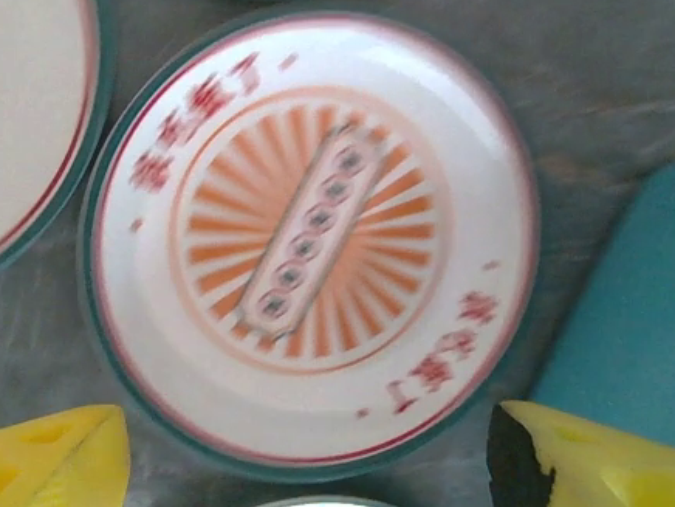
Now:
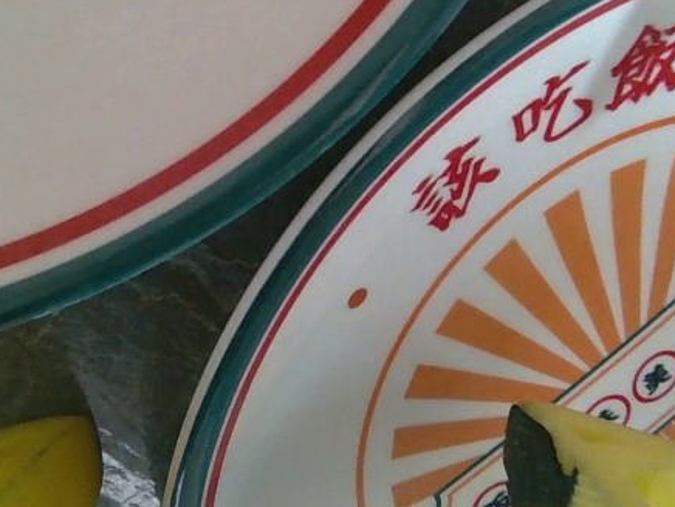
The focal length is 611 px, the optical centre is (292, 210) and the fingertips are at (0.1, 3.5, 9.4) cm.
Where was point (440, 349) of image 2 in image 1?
[194, 237]
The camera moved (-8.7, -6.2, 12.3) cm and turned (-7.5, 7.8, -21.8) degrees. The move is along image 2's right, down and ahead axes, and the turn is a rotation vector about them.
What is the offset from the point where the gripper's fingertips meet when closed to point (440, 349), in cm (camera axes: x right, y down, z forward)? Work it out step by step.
Match in image 1: (194, 237)
Lens distortion: small
Corrected for the turn = (194, 237) rotated by (7.5, -7.8, 21.8) degrees = (119, 102)
Disparity in x = 119 - 440 = -321 px
Pixels from centre = 119 - 292 = -173 px
Depth = (focal length × move right - pixels from centre × move ahead) / disparity = (611 × (-8.7) - (-173) × 12.3) / (-321) = (-5315.7 - (-2127.9)) / (-321) = -3187.8 / (-321) = 9.9 cm
Right of the camera = (x - centre x) × depth / focal length = (440 - 292) × 9.9 / 611 = 2.4 cm
Down from the camera = (y - centre y) × depth / focal length = (349 - 210) × 9.9 / 611 = 2.3 cm
Offset = (right, down, depth) - fingertips = (2.4, 2.3, 9.9) - (0.1, 3.5, 9.4) = (2.3, -1.2, 0.5) cm
Between the fingers? maybe
